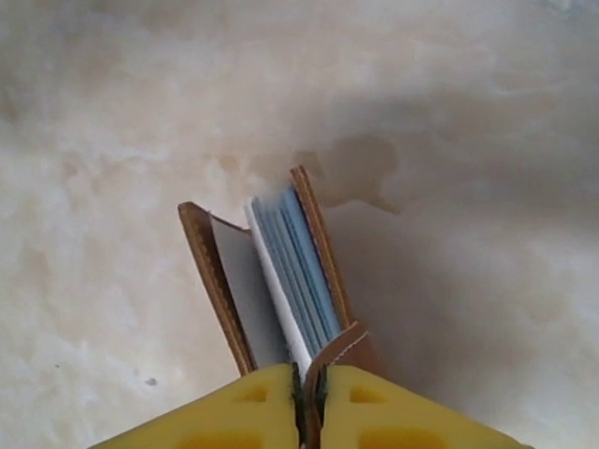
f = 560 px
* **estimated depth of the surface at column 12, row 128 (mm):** 295
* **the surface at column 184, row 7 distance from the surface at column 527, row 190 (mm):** 161
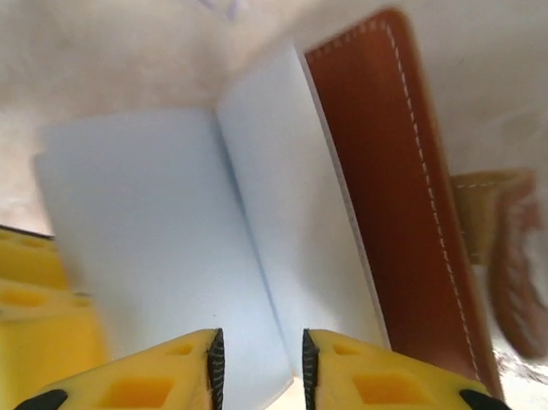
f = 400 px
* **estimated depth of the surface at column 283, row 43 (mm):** 133
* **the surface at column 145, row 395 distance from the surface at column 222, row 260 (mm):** 58
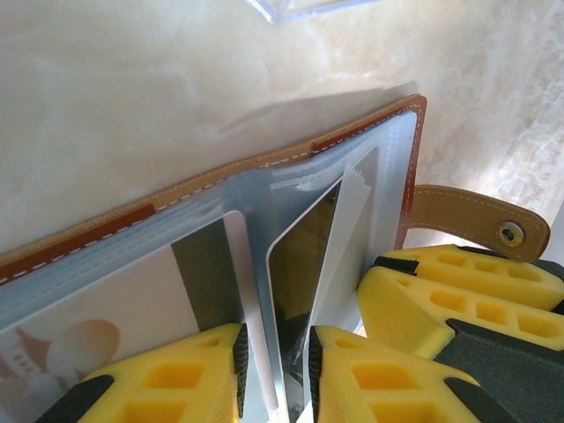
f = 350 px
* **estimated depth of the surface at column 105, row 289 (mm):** 67
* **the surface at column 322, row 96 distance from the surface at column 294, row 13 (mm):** 23
